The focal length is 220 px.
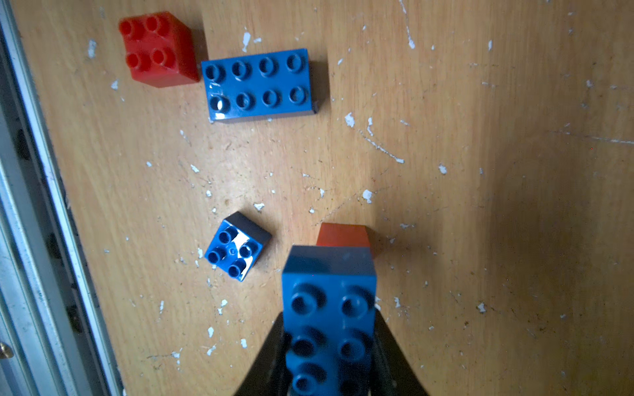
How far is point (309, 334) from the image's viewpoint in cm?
7.4

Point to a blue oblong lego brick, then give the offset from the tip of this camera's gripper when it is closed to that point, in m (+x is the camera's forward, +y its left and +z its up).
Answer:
(329, 308), offset (-0.021, -0.002, 0.016)

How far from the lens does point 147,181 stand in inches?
6.56

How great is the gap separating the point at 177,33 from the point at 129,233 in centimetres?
14.3

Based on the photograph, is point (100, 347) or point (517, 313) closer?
point (517, 313)

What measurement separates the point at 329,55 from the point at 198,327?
0.729ft

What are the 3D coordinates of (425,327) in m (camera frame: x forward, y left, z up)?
(0.171, -0.081, -0.095)

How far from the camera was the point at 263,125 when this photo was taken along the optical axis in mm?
153

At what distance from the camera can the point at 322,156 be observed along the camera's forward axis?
153mm

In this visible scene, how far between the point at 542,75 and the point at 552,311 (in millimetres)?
153

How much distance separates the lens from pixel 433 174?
14.9 centimetres

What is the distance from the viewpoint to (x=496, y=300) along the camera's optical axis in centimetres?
16.3

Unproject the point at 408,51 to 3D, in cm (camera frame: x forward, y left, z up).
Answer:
(13.6, -5.4, 8.3)

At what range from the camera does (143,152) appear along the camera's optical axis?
16.2 centimetres

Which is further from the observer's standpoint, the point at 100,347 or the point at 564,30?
the point at 100,347

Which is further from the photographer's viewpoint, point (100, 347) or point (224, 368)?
point (100, 347)

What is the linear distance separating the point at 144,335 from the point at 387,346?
225 mm

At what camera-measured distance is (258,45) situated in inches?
5.66
